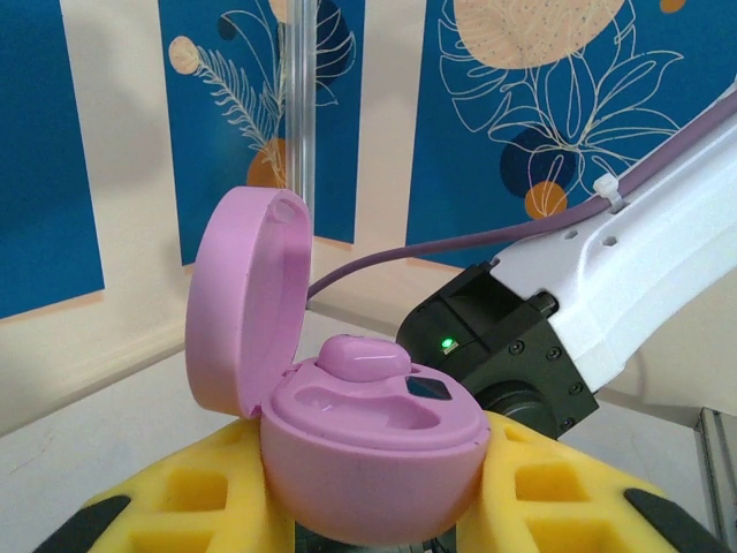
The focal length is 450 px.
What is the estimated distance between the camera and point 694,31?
0.549 meters

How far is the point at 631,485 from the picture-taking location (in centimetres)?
6.5

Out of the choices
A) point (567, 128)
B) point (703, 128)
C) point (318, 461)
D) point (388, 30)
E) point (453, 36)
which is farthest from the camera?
point (388, 30)

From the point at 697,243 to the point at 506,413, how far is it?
0.108 m

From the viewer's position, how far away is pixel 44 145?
0.518 m

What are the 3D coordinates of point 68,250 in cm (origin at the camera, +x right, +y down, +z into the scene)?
(-37.9, -3.0, 56.4)

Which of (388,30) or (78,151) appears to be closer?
(78,151)

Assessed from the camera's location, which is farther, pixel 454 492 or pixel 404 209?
pixel 404 209

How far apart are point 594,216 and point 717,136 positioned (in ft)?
0.189

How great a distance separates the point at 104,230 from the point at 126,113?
158 millimetres

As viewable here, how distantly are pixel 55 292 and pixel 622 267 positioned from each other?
0.626m

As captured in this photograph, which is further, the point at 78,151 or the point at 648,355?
the point at 648,355

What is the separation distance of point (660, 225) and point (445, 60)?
62.0 centimetres

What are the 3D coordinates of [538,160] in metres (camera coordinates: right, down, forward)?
(0.253, -0.170, 0.677)

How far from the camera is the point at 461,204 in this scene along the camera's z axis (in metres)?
0.757

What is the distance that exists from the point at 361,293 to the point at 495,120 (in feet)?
1.345

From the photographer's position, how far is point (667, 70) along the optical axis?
57.1 centimetres

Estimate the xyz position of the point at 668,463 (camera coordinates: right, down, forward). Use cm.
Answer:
(35.5, 22.5, 53.2)

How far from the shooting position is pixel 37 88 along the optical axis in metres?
0.500

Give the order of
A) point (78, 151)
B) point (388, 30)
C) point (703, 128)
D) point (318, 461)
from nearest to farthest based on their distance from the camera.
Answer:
point (318, 461) → point (703, 128) → point (78, 151) → point (388, 30)

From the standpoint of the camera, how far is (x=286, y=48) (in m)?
0.814

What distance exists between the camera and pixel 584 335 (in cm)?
17.9

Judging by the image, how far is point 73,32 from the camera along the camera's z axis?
1.702 ft
